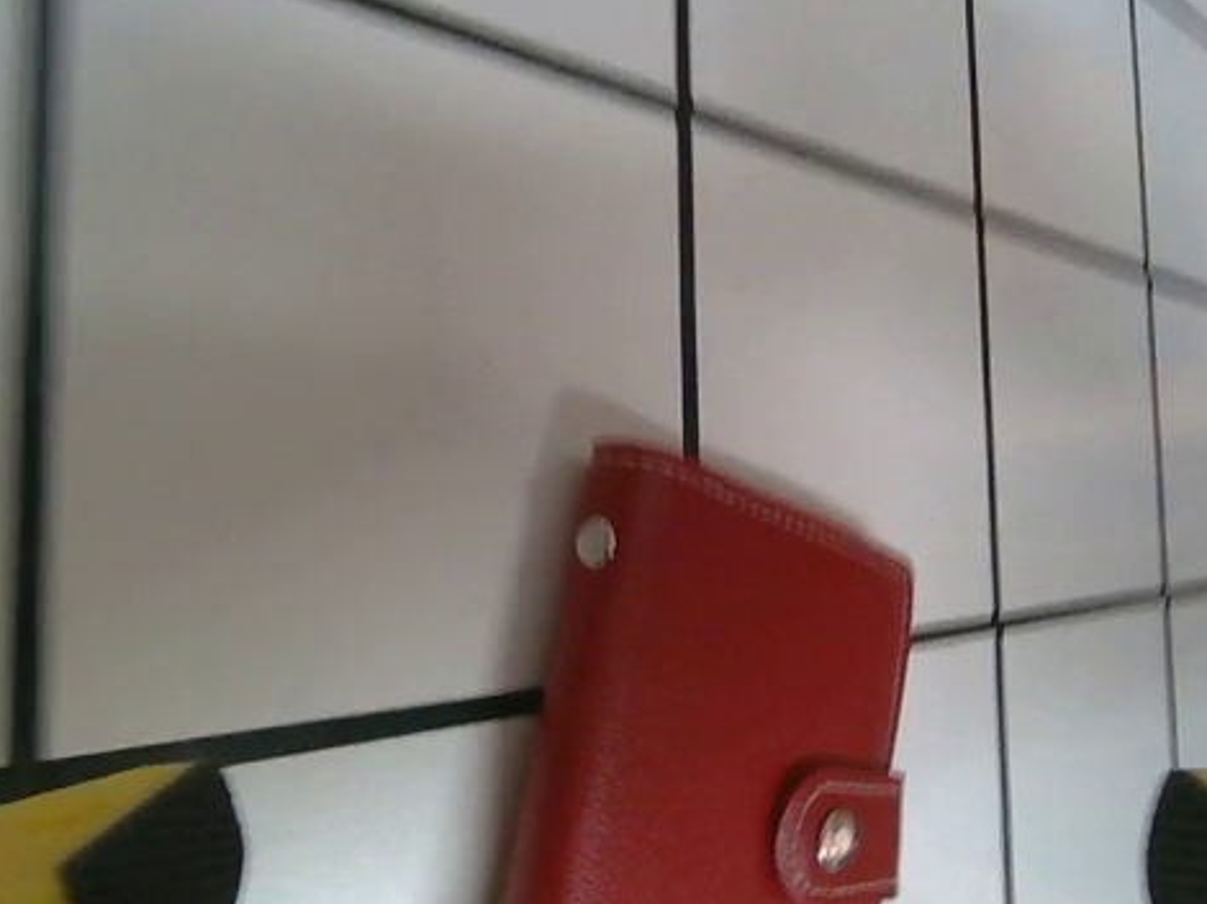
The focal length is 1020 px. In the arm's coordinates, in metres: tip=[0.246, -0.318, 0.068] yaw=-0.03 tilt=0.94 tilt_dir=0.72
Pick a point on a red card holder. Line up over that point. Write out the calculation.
Red card holder: at (710, 825)
Where the gripper would land: (381, 737)
Error right in the image ≈ 0.047 m
Error up in the image ≈ -0.017 m
Image right, in the arm's axes = (cos(yaw), sin(yaw)) = (cos(-0.03), sin(-0.03)) = (1.000, -0.030)
Image up, in the arm's axes = (-sin(yaw), cos(yaw)) = (0.030, 1.000)
Move = error right * image right + error up * image up = 0.047 * (1.000, -0.030) + (-0.017) * (0.030, 1.000) = (0.046, -0.018) m
New position = tip + move = (0.246, -0.318) + (0.046, -0.018) = (0.292, -0.336) m
Length of the move = sqrt(0.046^2 + (-0.018)^2) = 0.049 m
Already lined up (within 0.02 m)? 0.049 >= 0.02, so no
